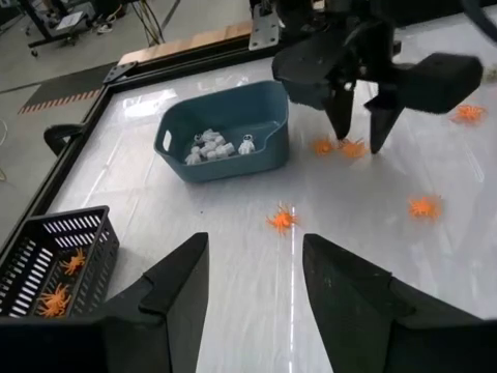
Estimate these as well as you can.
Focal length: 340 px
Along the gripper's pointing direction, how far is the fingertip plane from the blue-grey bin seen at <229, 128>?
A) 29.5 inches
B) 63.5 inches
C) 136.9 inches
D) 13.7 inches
D) 13.7 inches
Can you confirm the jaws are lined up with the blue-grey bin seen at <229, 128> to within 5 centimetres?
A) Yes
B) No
A) Yes
